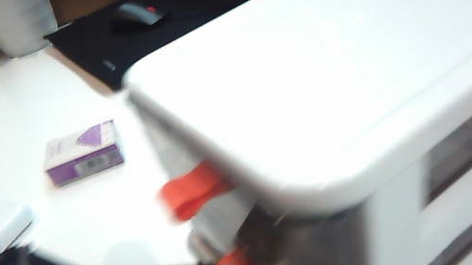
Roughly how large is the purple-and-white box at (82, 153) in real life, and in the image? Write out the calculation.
Real size ≈ 7.5 cm
Endpoints: (45, 167), (118, 141)
Size in pixels = √((118 − 45)² + (167 − 141)²) = 77 px
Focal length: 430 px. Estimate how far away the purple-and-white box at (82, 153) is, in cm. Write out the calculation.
Depth = focal length × real size ÷ size in pixels = 430 × 7.5 ÷ 77 = 41.9 cm
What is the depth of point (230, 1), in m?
0.676
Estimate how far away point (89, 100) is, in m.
0.591
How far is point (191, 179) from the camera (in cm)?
16.3
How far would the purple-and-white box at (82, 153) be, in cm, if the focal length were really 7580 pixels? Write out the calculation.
Depth = focal length × real size ÷ size in pixels = 7580 × 7.5 ÷ 77 = 738.3 cm
